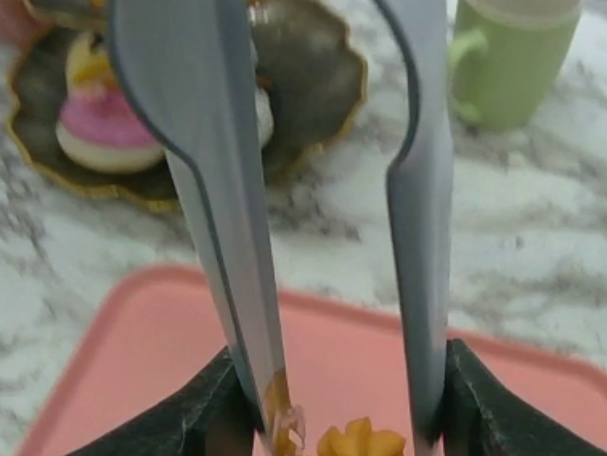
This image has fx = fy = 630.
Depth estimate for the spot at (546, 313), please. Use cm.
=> 37.1
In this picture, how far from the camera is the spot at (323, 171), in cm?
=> 45.3
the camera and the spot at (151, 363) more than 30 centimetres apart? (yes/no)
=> Yes
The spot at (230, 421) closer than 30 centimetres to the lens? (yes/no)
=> Yes
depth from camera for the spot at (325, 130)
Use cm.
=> 43.7
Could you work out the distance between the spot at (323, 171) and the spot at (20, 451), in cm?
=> 25.3
